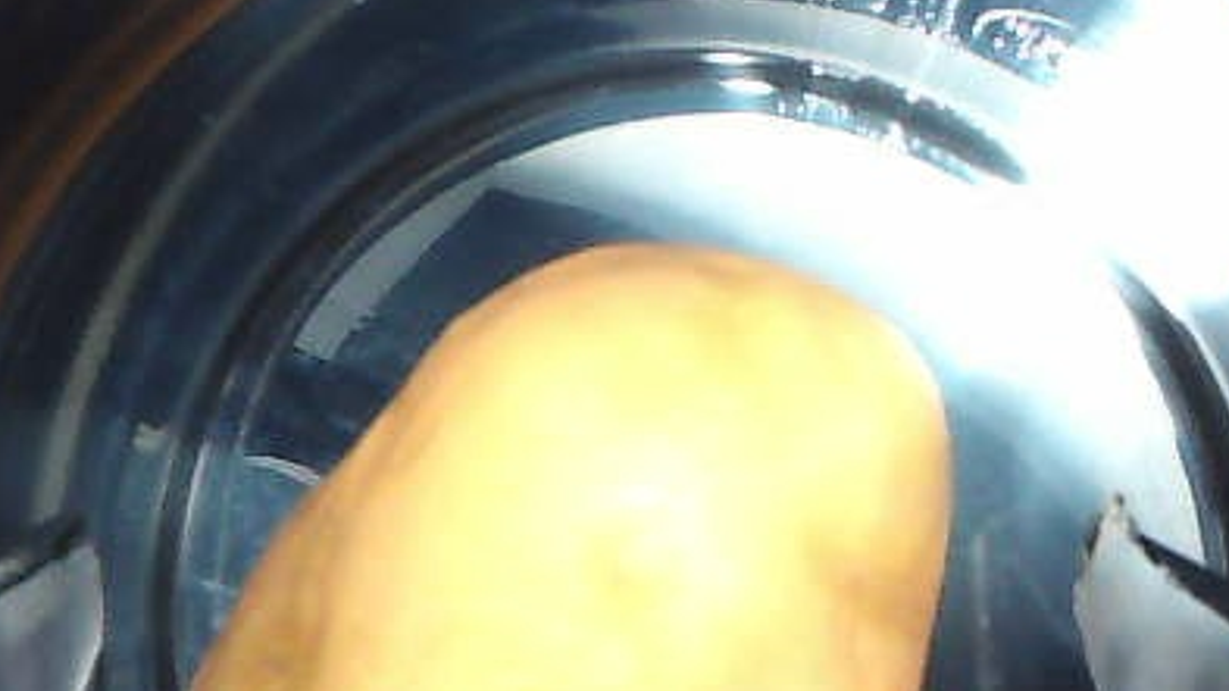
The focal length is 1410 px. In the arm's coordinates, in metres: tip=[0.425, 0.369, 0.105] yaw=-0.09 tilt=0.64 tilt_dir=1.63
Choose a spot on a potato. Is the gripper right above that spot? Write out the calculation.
Potato: at (570, 630)
Spot straight below the gripper: (593, 552)
Offset right in the picture: about 0.001 m
Offset up in the picture: about -0.007 m
Picture right, in the arm's axes = (cos(yaw), sin(yaw)) = (cos(-0.09), sin(-0.09)) = (0.996, -0.090)
Picture up, in the arm's axes = (-sin(yaw), cos(yaw)) = (0.090, 0.996)
Move = offset right * picture right + offset up * picture up = 0.001 * (0.996, -0.090) + (-0.007) * (0.090, 0.996) = (0.000, -0.007) m
Goal = tip + move = (0.425, 0.369) + (0.000, -0.007) = (0.425, 0.362) m
Length of the move = sqrt(0.000^2 + (-0.007)^2) = 0.007 m
Lined up (within 0.02 m)? 0.007 < 0.02, so yes
